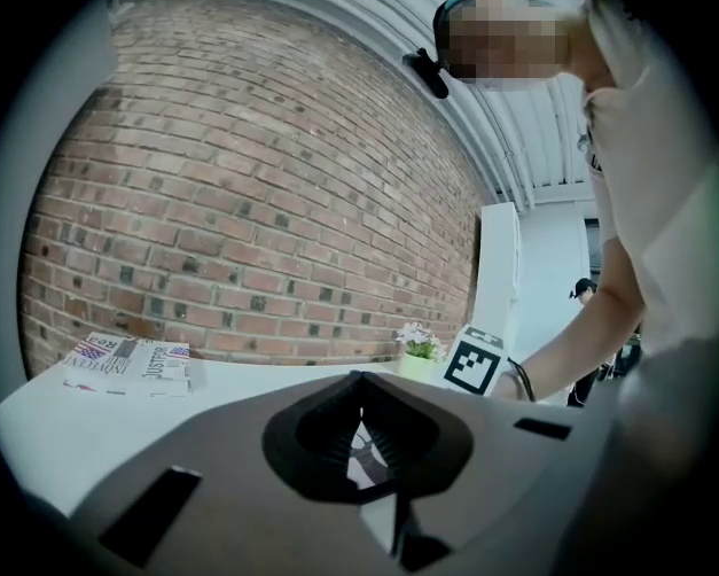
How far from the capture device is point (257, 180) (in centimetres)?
39.0

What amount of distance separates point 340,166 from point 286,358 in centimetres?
66.1

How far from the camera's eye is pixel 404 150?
2.337ft

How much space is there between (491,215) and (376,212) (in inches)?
44.99

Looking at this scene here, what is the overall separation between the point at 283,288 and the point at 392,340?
0.51 metres

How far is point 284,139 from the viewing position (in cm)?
41.1

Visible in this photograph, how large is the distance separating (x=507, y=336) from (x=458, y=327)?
2.585 ft

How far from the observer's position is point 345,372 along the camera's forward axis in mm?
522

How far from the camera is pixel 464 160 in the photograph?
3.870 ft

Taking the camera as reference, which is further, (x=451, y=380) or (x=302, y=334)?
(x=302, y=334)

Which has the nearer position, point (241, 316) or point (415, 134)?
point (241, 316)

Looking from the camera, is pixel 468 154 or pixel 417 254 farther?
pixel 468 154

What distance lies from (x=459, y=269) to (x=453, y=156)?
87.9cm

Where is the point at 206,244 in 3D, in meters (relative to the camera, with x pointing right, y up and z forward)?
(-0.380, 0.107, 0.338)

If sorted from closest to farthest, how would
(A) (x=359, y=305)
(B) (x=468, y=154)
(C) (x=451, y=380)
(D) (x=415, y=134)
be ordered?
1. (C) (x=451, y=380)
2. (A) (x=359, y=305)
3. (D) (x=415, y=134)
4. (B) (x=468, y=154)

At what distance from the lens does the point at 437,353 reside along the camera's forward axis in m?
0.55

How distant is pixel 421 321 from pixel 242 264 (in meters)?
0.81

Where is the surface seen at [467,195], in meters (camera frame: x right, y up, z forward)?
(0.868, 0.739, 1.160)

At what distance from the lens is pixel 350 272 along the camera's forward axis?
590 millimetres

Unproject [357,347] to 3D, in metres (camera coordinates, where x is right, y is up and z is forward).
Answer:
(-0.008, -0.222, 0.628)

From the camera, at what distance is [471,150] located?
1.26 meters

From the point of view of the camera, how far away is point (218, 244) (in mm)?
355

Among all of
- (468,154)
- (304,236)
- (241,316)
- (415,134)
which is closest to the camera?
(241,316)
